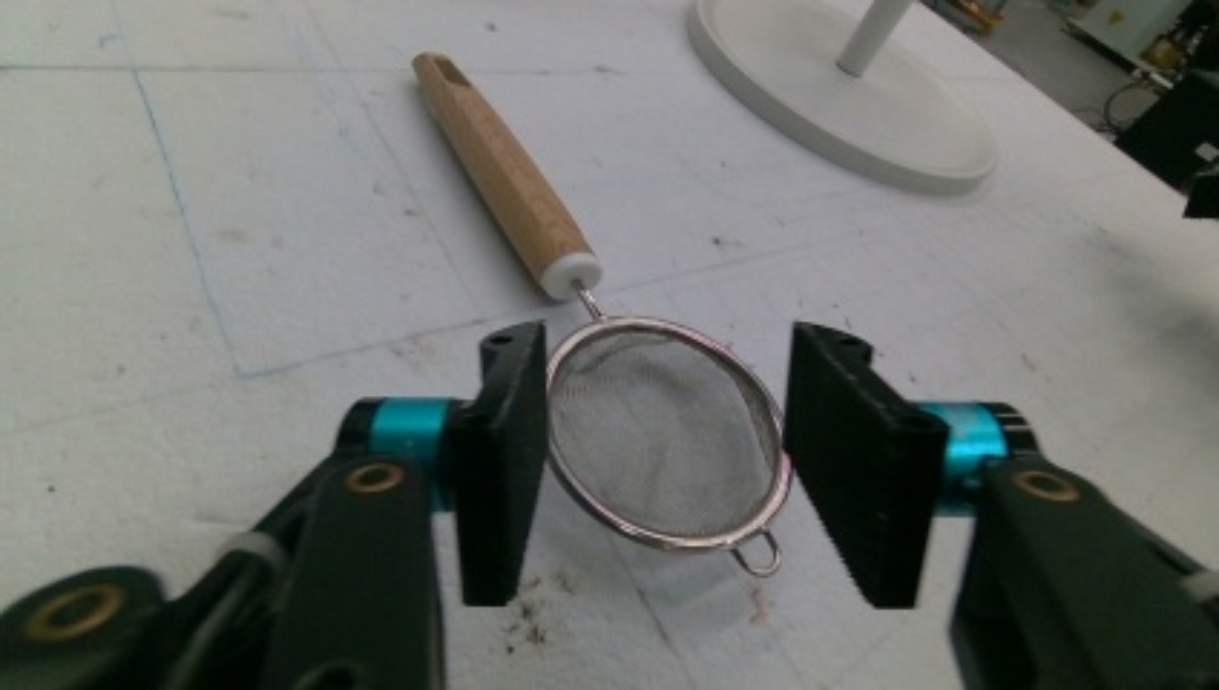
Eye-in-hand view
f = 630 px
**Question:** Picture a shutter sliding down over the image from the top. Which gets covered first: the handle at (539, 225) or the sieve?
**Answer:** the handle

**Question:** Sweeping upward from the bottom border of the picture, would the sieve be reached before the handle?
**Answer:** yes

